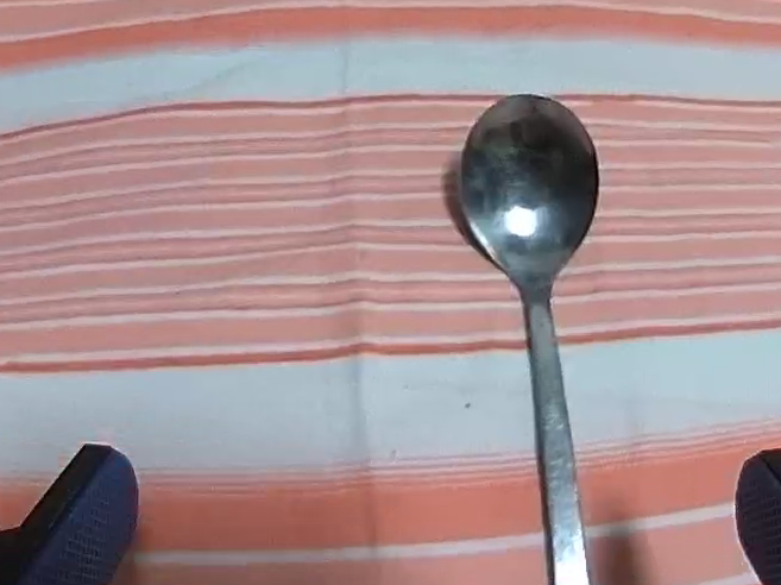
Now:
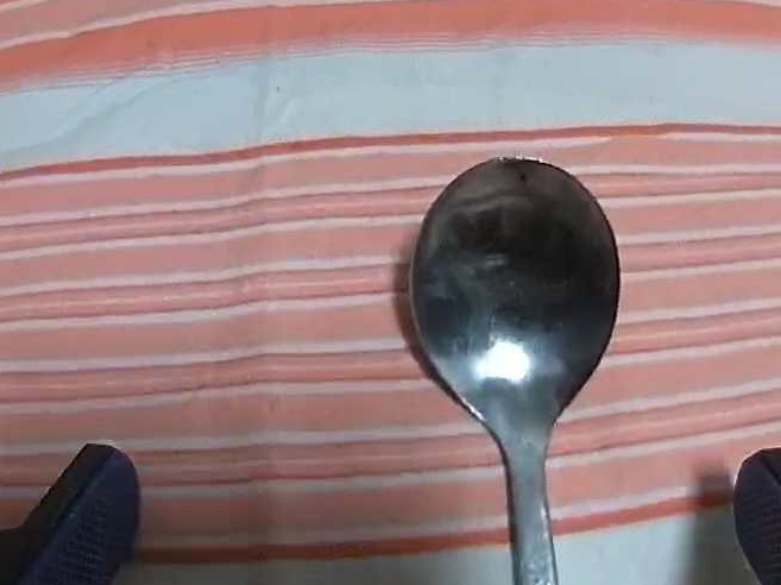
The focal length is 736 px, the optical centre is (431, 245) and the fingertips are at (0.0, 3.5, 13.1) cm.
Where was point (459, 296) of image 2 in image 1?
[490, 178]
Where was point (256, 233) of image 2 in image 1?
[344, 152]
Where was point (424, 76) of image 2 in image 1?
[463, 57]
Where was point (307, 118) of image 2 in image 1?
[379, 81]
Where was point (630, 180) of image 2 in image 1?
[606, 129]
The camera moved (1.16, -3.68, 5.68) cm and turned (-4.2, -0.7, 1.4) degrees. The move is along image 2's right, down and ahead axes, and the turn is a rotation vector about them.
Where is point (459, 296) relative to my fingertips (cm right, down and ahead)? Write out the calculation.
In image 1: (490, 178)
Lens distortion: small
With the camera's turn undone = (490, 178) rotated by (4.2, 0.7, -1.4) degrees = (497, 121)
Shift in y = 121 − 296 = -175 px
Pixels from centre = 121 − 245 = -124 px
Depth = (focal length × move down − pixels from centre × move ahead) ÷ shift = (736 × (-3.68) − (-124) × 5.68) ÷ (-175) = (-2708.48 − (-704.32)) ÷ (-175) = -2004.16 ÷ (-175) = 11.5 cm
Right of the camera = (x − centre x) × depth ÷ focal length = (459 − 431) × 11.5 ÷ 736 = 0.4 cm
Down from the camera = (y − centre y) × depth ÷ focal length = (296 − 245) × 11.5 ÷ 736 = 0.8 cm
Offset = (right, down, depth) − fingertips = (0.4, 0.8, 11.5) − (0.0, 3.5, 13.1) = (0.4, -2.7, -1.6) cm
If I closed now, would that point be between the fingertips? no
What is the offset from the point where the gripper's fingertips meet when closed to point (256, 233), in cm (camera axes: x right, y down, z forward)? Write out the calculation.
In image 1: (344, 152)
Lens distortion: small
With the camera's turn undone = (344, 152) rotated by (4.2, 0.7, -1.4) degrees = (349, 99)
Shift in y = 99 − 233 = -134 px
Pixels from centre = 99 − 245 = -146 px
Depth = (focal length × move down − pixels from centre × move ahead) ÷ shift = (736 × (-3.68) − (-146) × 5.68) ÷ (-134) = (-2708.48 − (-829.28)) ÷ (-134) = -1879.2 ÷ (-134) = 14.0 cm
Right of the camera = (x − centre x) × depth ÷ focal length = (256 − 431) × 14.0 ÷ 736 = -3.3 cm
Down from the camera = (y − centre y) × depth ÷ focal length = (233 − 245) × 14.0 ÷ 736 = -0.2 cm
Offset = (right, down, depth) − fingertips = (-3.3, -0.2, 14.0) − (0.0, 3.5, 13.1) = (-3.3, -3.7, 0.9) cm
If I closed now, would that point be between the fingertips? no
